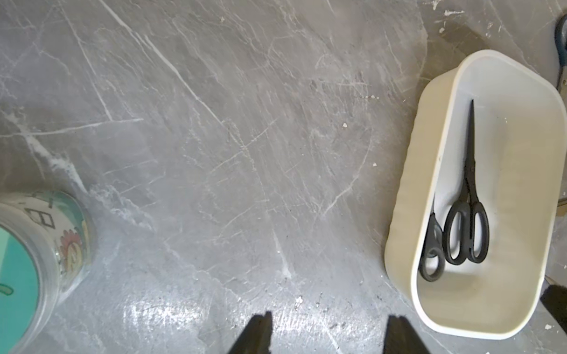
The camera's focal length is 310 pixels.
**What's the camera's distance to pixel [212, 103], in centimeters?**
roughly 26.8 centimeters

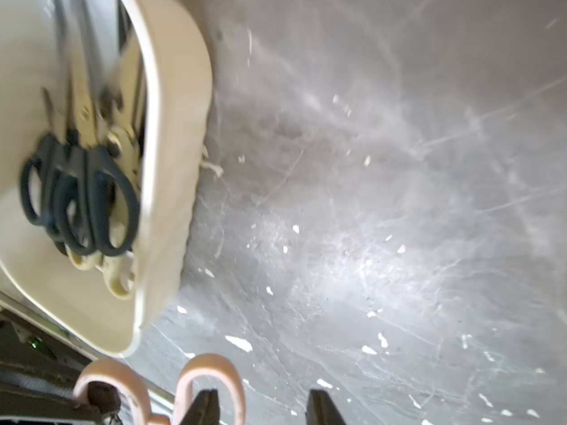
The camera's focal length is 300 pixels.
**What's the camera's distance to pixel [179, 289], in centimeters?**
roughly 26.6 centimeters

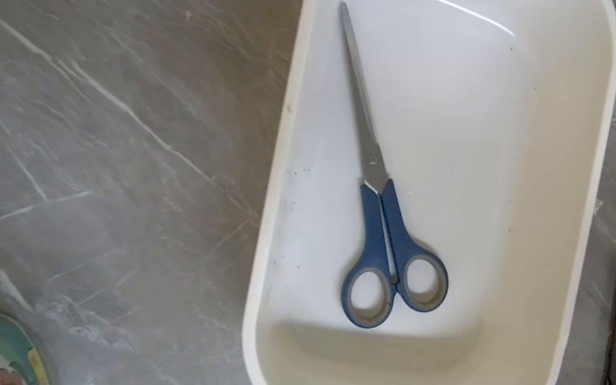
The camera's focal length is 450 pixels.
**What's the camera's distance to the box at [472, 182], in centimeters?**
roughly 27.8 centimeters

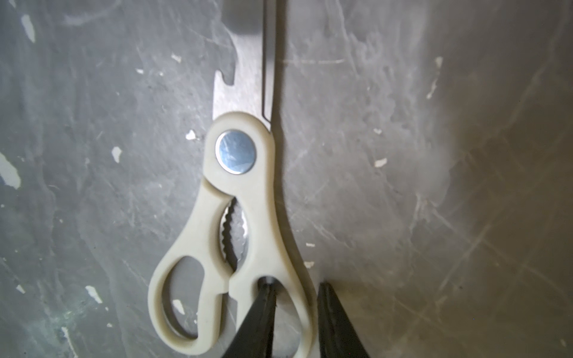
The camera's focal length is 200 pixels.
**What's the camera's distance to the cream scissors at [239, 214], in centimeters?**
roughly 9.2 centimeters

